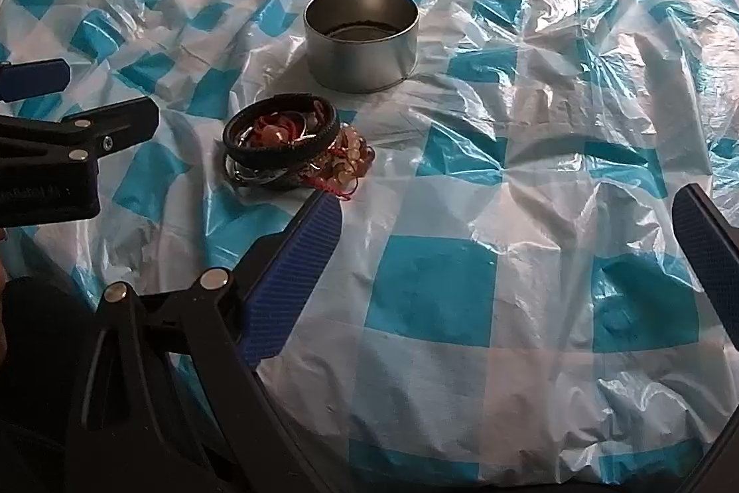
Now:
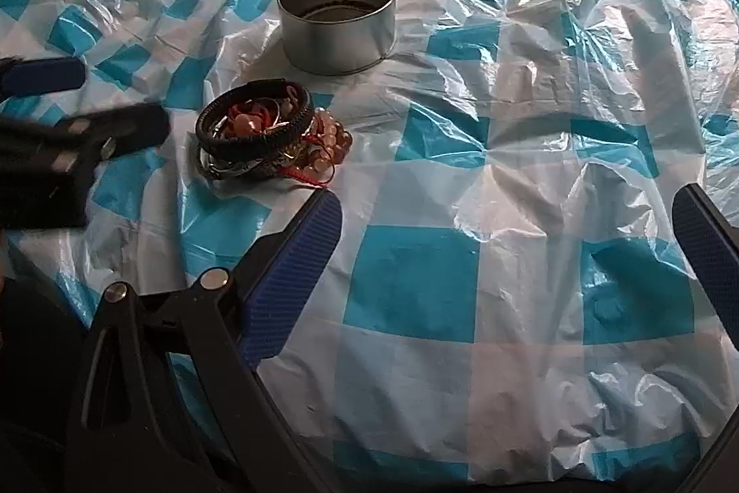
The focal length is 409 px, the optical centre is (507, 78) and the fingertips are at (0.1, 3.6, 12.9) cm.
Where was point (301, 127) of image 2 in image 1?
[328, 140]
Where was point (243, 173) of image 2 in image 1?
[269, 181]
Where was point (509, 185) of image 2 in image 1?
[525, 202]
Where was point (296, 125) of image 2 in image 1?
[323, 137]
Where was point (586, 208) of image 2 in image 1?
[598, 224]
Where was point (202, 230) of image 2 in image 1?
[227, 234]
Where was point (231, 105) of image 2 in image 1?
[257, 117]
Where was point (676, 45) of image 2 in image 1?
[687, 72]
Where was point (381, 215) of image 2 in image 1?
[403, 226]
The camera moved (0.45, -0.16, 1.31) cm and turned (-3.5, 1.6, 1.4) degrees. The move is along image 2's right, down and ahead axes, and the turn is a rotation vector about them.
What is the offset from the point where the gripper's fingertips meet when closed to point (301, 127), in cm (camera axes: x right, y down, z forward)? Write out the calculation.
In image 1: (328, 140)
Lens distortion: too large to triangulate
Estimated depth: about 20.0 cm
Right of the camera: about -11.1 cm
Down from the camera: about 2.6 cm
Offset = (right, down, depth) - fingertips = (-11.1, 2.6, 20.0) - (0.1, 3.6, 12.9) = (-11.2, -1.0, 7.1) cm
If I closed now, would that point be between the fingertips? no
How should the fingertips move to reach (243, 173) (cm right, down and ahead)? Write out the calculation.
In image 1: (269, 181)
Lens distortion: too large to triangulate
Estimated depth: about 18.8 cm
Right of the camera: about -14.7 cm
Down from the camera: about 5.3 cm
Offset = (right, down, depth) - fingertips = (-14.7, 5.3, 18.8) - (0.1, 3.6, 12.9) = (-14.8, 1.7, 5.9) cm
If I closed now, would that point be between the fingertips? no
